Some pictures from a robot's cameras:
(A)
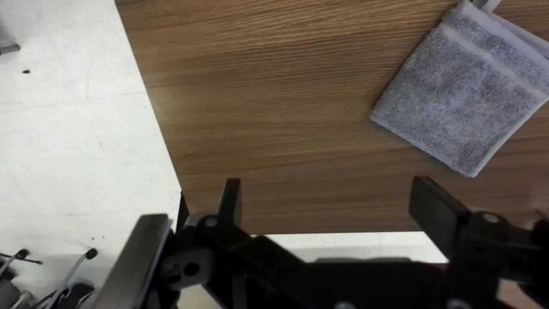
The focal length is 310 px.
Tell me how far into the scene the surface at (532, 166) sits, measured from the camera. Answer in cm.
47.0 centimetres

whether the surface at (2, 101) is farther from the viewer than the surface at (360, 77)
yes

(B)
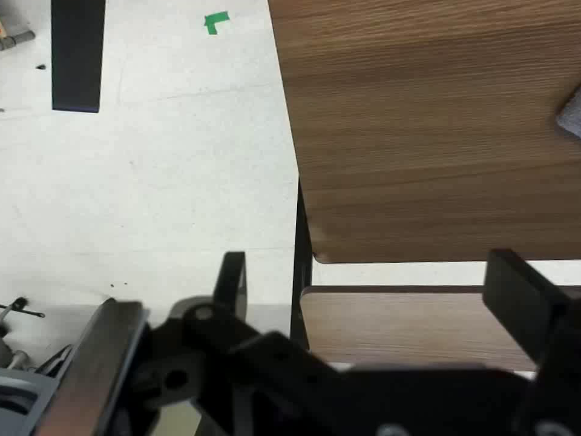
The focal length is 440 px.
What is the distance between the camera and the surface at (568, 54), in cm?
52.4 centimetres

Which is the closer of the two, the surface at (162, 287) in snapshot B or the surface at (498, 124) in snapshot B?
the surface at (498, 124) in snapshot B

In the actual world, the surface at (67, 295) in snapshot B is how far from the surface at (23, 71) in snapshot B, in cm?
109.3 centimetres

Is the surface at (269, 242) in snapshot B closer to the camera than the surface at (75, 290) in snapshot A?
yes

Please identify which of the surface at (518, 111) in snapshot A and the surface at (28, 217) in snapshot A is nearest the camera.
the surface at (518, 111) in snapshot A

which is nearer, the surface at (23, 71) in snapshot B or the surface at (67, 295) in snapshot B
the surface at (23, 71) in snapshot B

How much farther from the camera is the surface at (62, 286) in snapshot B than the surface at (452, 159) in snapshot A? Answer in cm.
167.6 centimetres

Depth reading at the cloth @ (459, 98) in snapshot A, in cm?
43.0 centimetres

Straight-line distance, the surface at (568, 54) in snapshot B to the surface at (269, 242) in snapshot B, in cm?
132.5 centimetres

